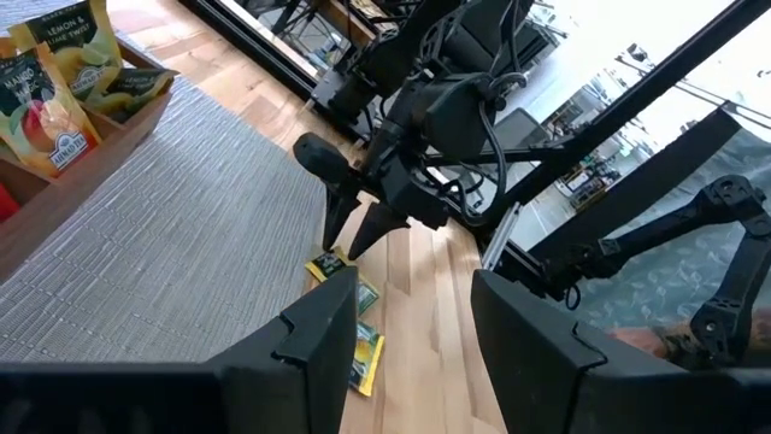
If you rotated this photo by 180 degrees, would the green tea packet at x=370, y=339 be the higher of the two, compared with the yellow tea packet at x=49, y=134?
yes
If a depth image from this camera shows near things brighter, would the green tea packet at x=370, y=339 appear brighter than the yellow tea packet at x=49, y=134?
no
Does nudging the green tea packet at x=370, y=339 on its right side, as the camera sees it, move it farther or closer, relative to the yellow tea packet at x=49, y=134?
closer
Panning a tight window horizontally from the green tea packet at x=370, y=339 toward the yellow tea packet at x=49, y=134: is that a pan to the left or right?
left
